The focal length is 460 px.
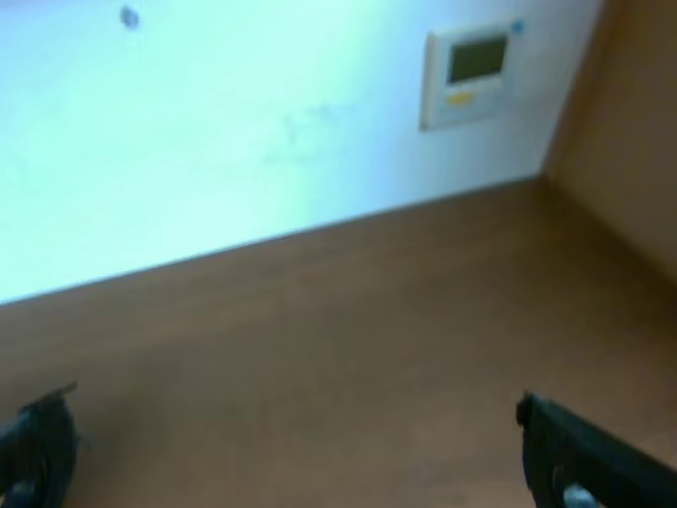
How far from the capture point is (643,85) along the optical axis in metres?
0.600

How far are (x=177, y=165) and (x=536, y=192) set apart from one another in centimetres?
55.3

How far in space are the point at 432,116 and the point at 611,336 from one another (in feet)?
1.151

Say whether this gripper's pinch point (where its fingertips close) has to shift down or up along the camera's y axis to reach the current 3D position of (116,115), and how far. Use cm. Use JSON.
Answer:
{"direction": "up", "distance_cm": 19.4}

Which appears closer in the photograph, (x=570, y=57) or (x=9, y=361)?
(x=9, y=361)

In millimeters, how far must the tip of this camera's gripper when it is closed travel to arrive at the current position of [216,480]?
406

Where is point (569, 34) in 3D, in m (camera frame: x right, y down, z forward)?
(0.302, -0.289, 0.624)

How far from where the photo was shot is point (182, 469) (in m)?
0.445

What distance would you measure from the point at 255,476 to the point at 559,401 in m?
0.320

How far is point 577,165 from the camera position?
73.0 cm

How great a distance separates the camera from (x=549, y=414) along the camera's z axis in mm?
87

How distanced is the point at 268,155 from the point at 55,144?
10.09 inches

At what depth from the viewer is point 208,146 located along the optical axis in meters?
0.568

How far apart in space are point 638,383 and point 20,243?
2.483 ft

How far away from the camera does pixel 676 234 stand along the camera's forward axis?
1.985ft

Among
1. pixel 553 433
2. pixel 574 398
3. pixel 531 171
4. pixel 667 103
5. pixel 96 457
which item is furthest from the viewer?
pixel 531 171

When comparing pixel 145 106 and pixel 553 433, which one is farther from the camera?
pixel 145 106

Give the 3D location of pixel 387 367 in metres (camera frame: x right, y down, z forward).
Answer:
(0.054, 0.129, 0.527)

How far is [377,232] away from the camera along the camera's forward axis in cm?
70.0

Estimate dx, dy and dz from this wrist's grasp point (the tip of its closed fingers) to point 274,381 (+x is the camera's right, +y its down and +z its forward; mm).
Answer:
(-65, 111, 422)

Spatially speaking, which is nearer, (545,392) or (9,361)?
(545,392)

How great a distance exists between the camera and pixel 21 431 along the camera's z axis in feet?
0.235

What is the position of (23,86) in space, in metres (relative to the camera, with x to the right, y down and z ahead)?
(-0.332, -0.176, 0.452)

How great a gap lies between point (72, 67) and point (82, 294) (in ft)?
1.042

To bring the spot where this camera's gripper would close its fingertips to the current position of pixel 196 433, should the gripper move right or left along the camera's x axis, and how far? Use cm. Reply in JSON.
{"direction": "left", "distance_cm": 14.2}

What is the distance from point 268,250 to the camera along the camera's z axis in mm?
679

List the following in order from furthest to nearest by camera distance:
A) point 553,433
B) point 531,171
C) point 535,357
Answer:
point 531,171 → point 535,357 → point 553,433
